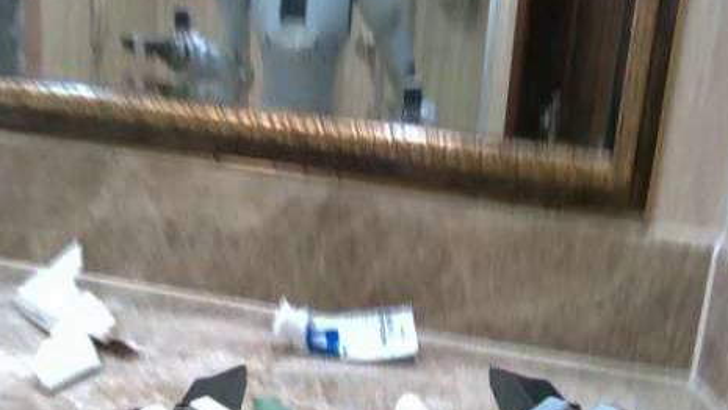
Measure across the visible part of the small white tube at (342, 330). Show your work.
Physical span ≈ 15.1 cm
Edges: (273, 327), (415, 335)
Apparent span = √((415 − 273)² + (335 − 327)²) = 142 px
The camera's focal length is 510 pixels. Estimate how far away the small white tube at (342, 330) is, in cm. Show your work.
Depth = focal length × physical span / apparent span = 510 × 15.1 / 142 = 54.2 cm
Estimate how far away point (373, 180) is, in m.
0.577
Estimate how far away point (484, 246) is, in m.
0.566
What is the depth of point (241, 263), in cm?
61.2
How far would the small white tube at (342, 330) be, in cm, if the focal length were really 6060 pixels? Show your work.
Depth = focal length × physical span / apparent span = 6060 × 15.1 / 142 = 644.4 cm
